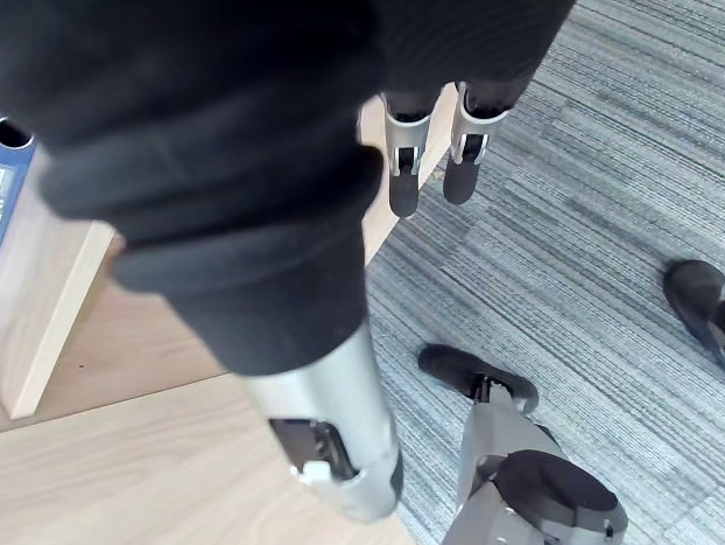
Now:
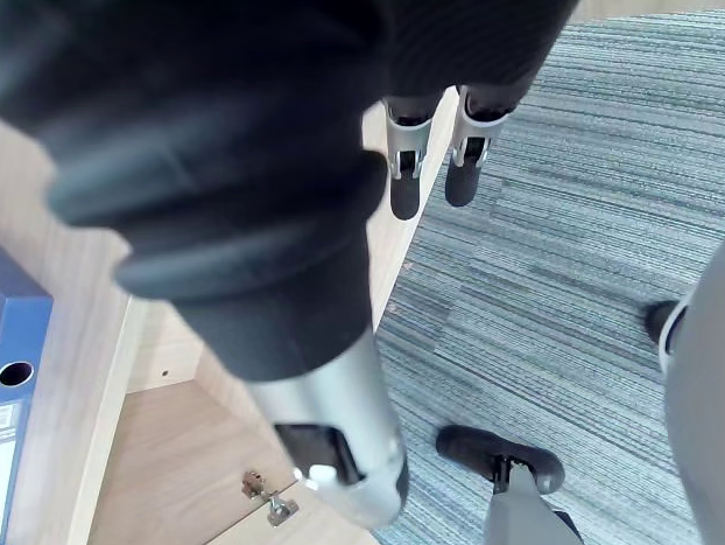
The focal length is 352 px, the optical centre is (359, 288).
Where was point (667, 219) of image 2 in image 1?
[720, 178]
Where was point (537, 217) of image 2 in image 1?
[591, 148]
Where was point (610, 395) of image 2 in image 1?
[605, 340]
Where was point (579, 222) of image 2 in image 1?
[632, 162]
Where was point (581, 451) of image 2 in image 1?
[559, 386]
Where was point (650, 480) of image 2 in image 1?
[618, 424]
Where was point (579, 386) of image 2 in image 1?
[578, 327]
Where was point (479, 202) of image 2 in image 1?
[534, 119]
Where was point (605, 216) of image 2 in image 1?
[660, 161]
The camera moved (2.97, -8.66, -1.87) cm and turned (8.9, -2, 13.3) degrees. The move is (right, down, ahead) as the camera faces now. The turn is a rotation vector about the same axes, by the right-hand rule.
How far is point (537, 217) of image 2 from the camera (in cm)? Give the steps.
Same point in image 1: (591, 148)
Lens distortion: small
Without the rotation = (591, 148) rotated by (-8.9, 2, -13.3) degrees = (563, 157)
Shift in y = 157 - 217 = -60 px
Pixels from centre = 157 - 288 = -131 px
Depth = (focal length × move down - pixels from centre × move ahead) / shift = (352 × (-8.66) - (-131) × (-1.87)) / (-60) = (-3048.32 - 244.97) / (-60) = -3293.29 / (-60) = 54.9 cm
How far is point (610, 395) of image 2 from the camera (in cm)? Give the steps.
Same point in image 1: (605, 340)
Lens distortion: small
Without the rotation = (605, 340) rotated by (-8.9, 2, -13.3) degrees = (642, 336)
Shift in y = 336 - 395 = -59 px
Pixels from centre = 336 - 288 = 48 px
Depth = (focal length × move down - pixels from centre × move ahead) / shift = (352 × (-8.66) - 48 × (-1.87)) / (-59) = (-3048.32 - (-89.76)) / (-59) = -2958.56 / (-59) = 50.1 cm
